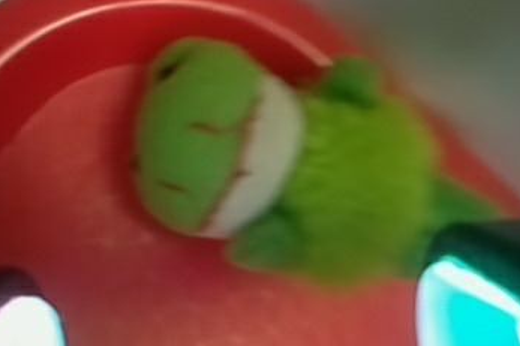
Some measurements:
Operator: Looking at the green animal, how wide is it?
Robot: 1.6 inches
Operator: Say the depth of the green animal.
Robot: 3.4 inches
